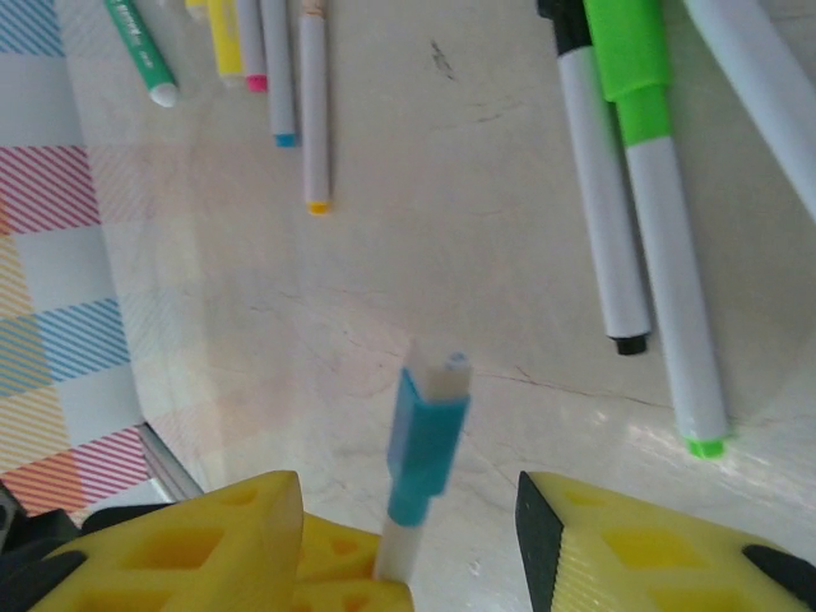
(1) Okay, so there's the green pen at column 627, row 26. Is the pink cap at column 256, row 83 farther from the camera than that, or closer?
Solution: Farther
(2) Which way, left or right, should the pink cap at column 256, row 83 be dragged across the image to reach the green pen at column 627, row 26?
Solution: Right
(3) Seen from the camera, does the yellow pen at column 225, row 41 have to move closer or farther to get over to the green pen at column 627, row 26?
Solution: Closer
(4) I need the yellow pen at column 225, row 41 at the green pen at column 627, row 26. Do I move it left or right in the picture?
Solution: Right
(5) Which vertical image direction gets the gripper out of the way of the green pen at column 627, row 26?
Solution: Down
